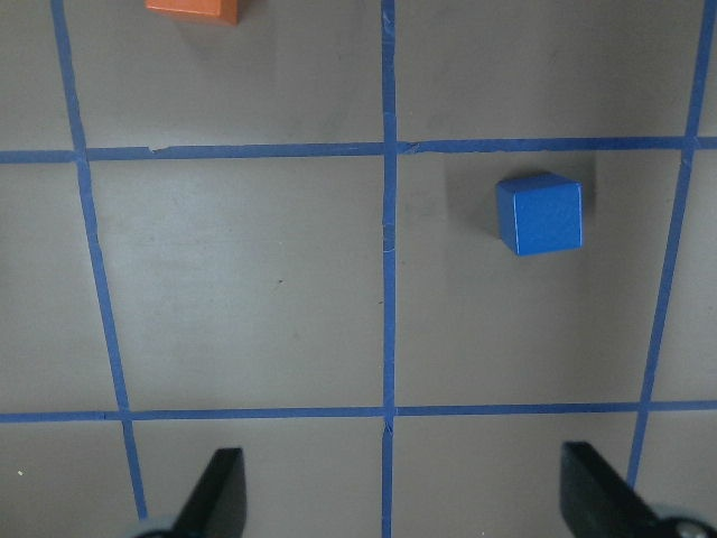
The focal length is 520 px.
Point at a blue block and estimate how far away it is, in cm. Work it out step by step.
Position in the image: (539, 206)
Edges: (498, 218), (581, 209)
Size in pixels = √((581 - 498)² + (218 - 209)²) = 83 px
Real size ≈ 6.2 cm
Distance = focal length · real size / size in pixels = 520 · 6.2 / 83 = 38.8 cm
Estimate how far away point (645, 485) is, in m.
0.511
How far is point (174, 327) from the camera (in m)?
0.459
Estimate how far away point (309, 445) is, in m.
0.496
